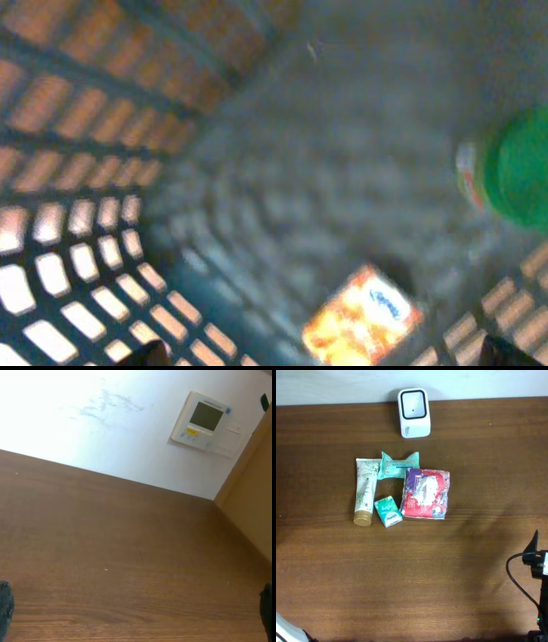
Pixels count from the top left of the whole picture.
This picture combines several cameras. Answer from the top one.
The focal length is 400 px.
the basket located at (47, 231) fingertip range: 19.1 centimetres
